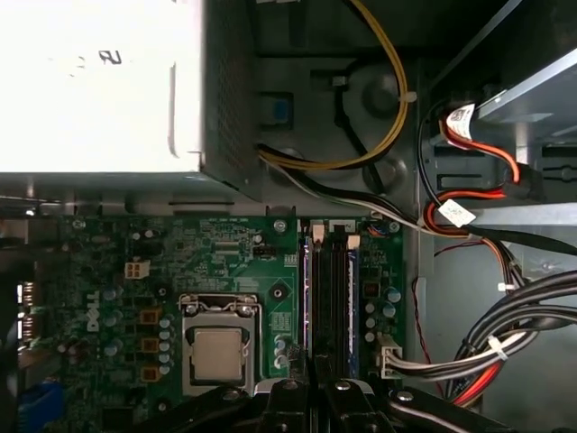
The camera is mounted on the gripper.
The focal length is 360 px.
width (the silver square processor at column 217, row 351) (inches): 1.2
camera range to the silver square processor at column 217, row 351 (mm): 225
